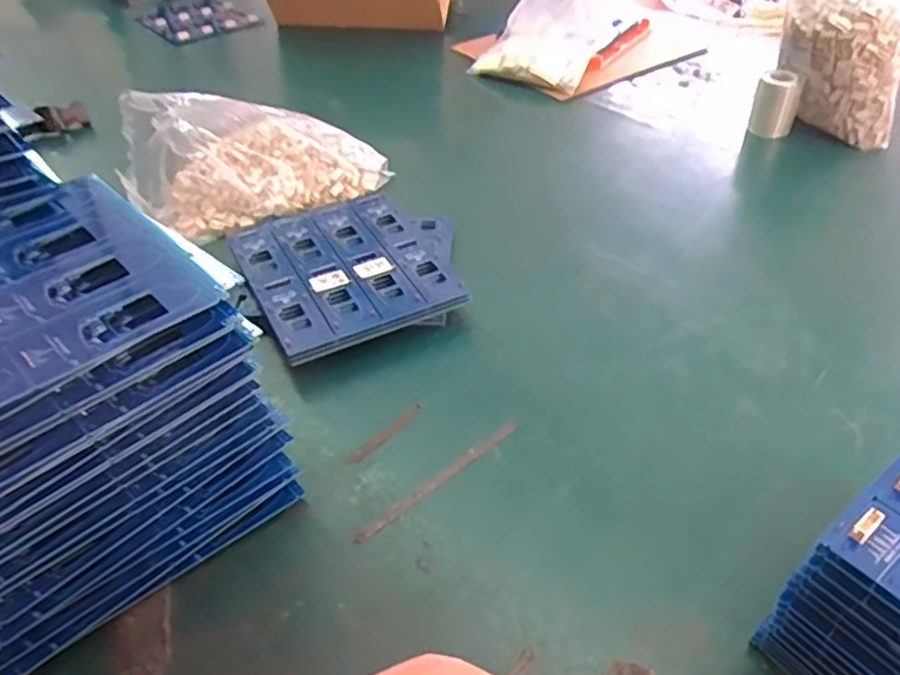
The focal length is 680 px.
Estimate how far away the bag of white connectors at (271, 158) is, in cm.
71.1
